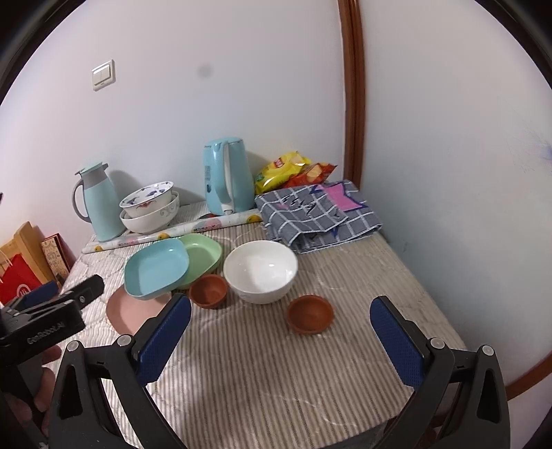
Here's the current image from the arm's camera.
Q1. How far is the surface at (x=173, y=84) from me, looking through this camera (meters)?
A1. I'd estimate 0.458m.

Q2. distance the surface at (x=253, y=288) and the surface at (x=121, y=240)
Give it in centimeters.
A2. Approximately 43.4cm.

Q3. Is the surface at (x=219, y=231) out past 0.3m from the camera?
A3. Yes

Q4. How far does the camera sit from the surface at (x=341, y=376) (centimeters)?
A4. Somewhere near 24.2cm.

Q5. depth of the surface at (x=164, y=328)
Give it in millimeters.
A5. 78mm from the camera.

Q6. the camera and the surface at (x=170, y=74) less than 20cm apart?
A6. No

